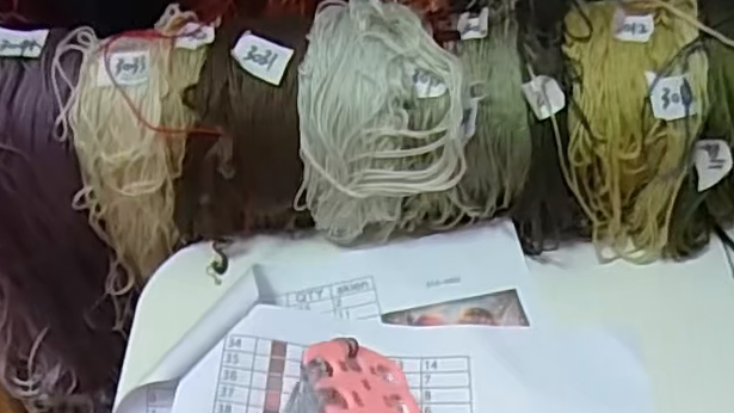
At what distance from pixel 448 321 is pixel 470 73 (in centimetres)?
11.9

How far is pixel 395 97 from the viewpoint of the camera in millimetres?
341

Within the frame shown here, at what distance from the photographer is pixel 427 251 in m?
0.389

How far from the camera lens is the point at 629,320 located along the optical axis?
354mm

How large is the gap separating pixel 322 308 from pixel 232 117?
10.3 centimetres

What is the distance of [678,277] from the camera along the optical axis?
0.370 metres

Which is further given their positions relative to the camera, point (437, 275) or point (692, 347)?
point (437, 275)

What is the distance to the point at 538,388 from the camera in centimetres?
33.4

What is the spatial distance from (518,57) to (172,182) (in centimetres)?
17.4

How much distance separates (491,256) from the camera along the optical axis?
38.3 centimetres

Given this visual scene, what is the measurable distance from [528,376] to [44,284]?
26.6cm

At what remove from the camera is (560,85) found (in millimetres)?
337

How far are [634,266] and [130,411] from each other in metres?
0.249

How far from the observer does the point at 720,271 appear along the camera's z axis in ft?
1.214

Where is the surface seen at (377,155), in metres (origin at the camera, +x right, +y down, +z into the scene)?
(0.005, -0.023, 0.347)

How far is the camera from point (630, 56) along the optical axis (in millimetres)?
340

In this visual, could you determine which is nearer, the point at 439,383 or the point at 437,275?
the point at 439,383

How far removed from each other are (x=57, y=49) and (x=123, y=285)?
5.40 inches

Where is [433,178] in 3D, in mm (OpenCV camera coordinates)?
(31, -13, 346)

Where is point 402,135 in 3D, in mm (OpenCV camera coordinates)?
(16, -33, 344)
